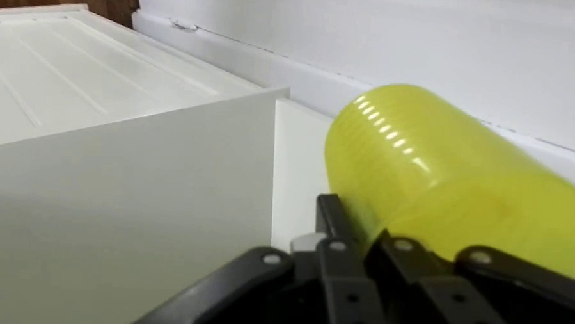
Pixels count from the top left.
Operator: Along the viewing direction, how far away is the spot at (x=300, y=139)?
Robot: 21.1 inches
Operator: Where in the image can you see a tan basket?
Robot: No tan basket in view
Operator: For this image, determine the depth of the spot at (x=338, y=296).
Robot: 3.9 inches
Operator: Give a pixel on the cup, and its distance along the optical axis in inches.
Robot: (x=447, y=164), 5.7 inches
